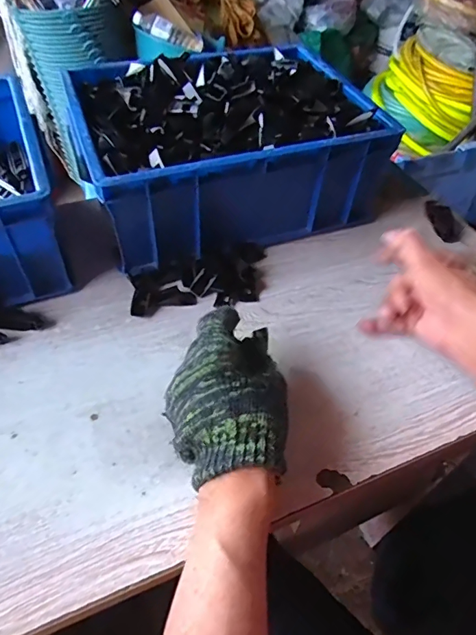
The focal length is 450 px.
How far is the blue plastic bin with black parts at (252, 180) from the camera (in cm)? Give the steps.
Endpoints: (91, 185), (400, 125)
True span: about 39.3 cm
Span in pixels = sqrt((400 - 91)^2 + (185 - 125)^2) = 315 px
Distance = focal length * true span / span in pixels = 450 * 39.3 / 315 = 56.1 cm
